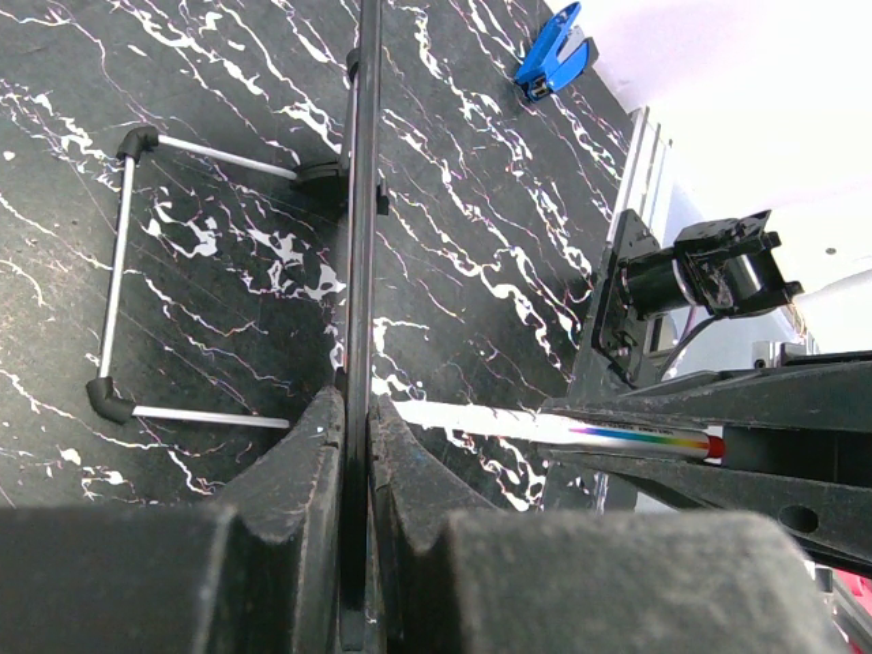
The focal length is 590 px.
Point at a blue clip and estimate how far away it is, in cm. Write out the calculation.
Pixel: (549, 71)
Edges: (540, 34), (575, 77)
Apparent size = √((575 - 540)² + (77 - 34)²) = 55 px
True size ≈ 5.8 cm
Depth = focal length · true size / apparent size = 590 · 5.8 / 55 = 62.2 cm
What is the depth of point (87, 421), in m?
0.28
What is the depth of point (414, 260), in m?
0.43
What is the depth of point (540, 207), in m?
0.55
